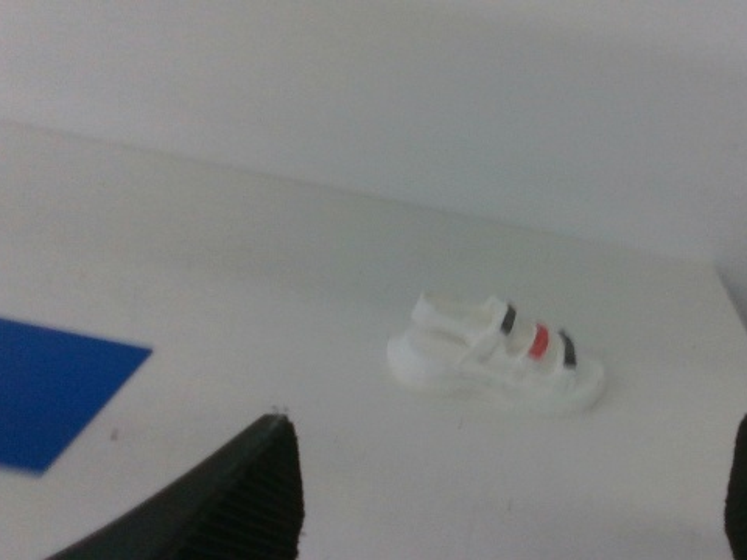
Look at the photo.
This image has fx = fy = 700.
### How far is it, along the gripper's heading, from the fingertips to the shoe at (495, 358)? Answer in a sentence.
Along the tool axis, the shoe at (495, 358) sits beyond the tool tip by 26.9 cm.

